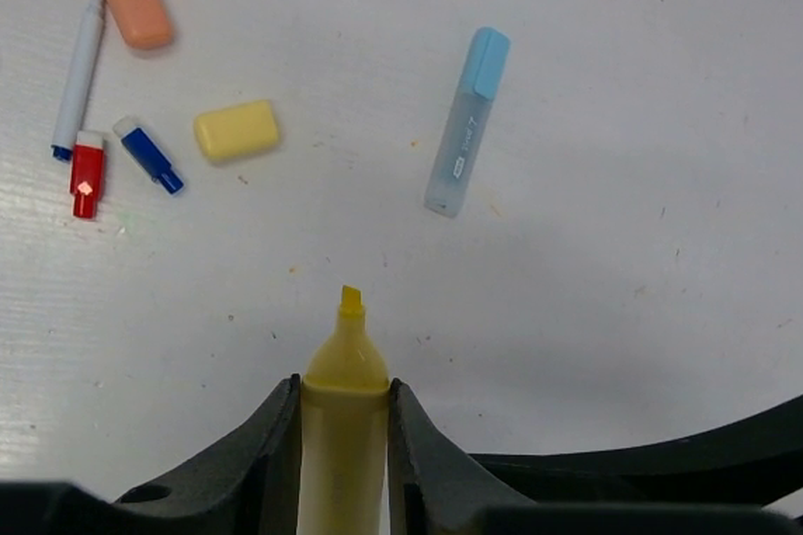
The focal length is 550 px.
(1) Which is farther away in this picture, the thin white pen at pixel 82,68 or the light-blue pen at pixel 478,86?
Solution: The light-blue pen.
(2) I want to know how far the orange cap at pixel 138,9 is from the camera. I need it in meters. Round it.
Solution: 0.26 meters.
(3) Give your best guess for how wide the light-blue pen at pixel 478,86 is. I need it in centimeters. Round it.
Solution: 2 centimeters.
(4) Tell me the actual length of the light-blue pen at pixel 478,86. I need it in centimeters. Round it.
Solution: 12 centimeters.
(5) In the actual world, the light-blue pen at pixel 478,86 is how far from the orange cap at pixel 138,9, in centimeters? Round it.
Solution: 19 centimeters.
